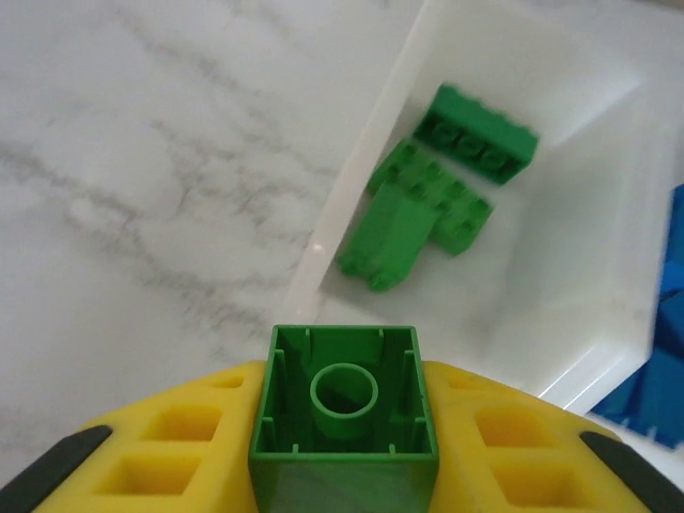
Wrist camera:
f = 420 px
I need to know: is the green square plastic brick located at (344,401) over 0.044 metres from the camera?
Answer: Yep.
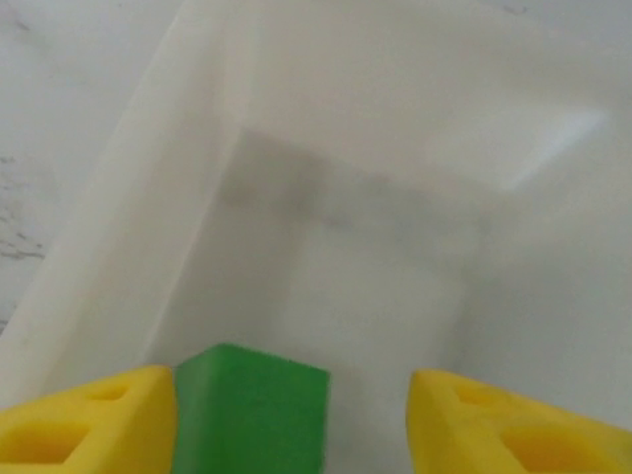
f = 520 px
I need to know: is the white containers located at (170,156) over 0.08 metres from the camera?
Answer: Yep.
